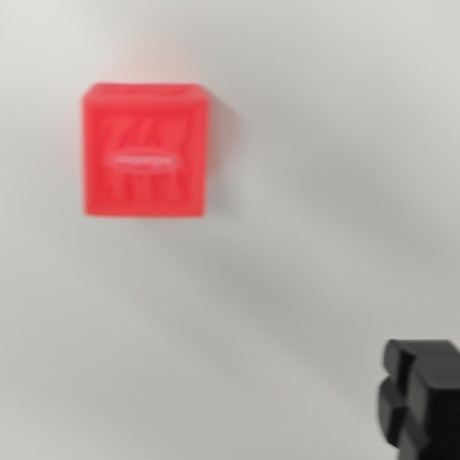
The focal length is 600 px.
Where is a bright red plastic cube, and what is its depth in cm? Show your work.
Pixel: (144, 130)
Edge pixels: (85, 150), (206, 150)
Apparent span = 206 - 85 = 121 px
Physical span: about 5.2 cm
Distance = focal length * physical span / apparent span = 600 * 5.2 / 121 = 25.8 cm
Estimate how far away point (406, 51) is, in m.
0.300
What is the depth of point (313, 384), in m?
0.355
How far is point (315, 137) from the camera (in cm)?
31.2
